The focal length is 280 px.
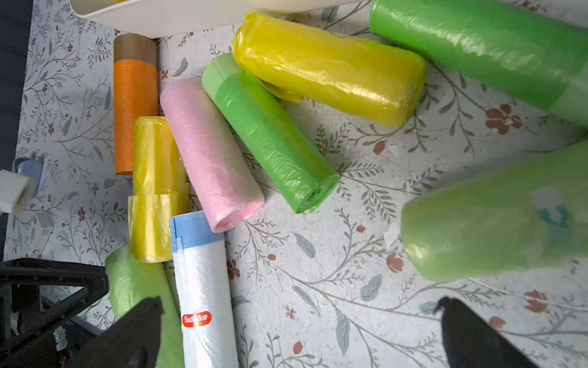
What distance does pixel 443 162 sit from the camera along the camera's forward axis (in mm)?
195

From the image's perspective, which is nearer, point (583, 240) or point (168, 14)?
point (583, 240)

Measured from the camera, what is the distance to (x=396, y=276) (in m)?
0.213

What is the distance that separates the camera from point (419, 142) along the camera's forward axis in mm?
203

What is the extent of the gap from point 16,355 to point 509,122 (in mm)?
357

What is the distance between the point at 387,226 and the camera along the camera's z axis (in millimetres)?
215

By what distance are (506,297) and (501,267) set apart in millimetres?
56

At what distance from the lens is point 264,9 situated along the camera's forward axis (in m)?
0.230

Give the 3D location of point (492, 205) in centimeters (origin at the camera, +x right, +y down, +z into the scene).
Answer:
(10.4, 1.0, 14.6)

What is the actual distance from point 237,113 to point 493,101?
0.187 m

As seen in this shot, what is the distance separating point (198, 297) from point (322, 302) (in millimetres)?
104

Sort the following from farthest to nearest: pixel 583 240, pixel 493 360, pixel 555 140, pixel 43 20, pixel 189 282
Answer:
pixel 43 20 → pixel 189 282 → pixel 555 140 → pixel 583 240 → pixel 493 360

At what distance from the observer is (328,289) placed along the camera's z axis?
0.239 metres

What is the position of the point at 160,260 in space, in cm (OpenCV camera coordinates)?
(-12.5, 6.6, 28.0)

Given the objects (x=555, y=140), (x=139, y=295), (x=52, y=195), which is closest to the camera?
(x=555, y=140)

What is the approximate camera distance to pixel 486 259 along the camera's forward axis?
0.472 ft

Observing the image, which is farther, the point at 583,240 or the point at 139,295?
the point at 139,295

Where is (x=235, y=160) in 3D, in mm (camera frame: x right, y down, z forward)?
(-50, -20, 244)

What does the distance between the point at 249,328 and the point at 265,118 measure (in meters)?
0.181

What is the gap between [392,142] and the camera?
0.212 m

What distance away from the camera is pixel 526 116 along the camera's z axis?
172 mm

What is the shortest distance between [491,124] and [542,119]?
2.7 cm
